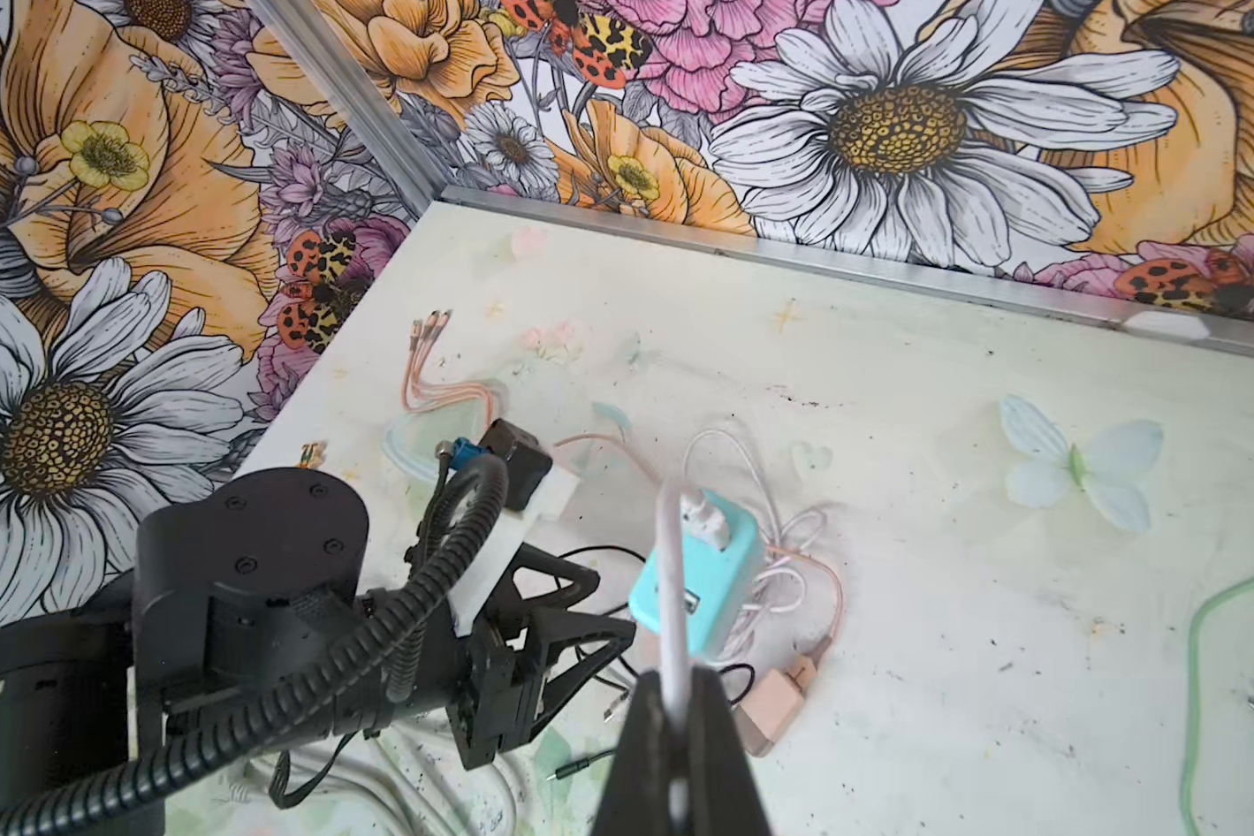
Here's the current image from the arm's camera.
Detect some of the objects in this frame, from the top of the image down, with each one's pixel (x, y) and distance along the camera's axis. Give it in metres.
- pink cable: [418, 397], 0.638 m
- white cable: [798, 535], 0.459 m

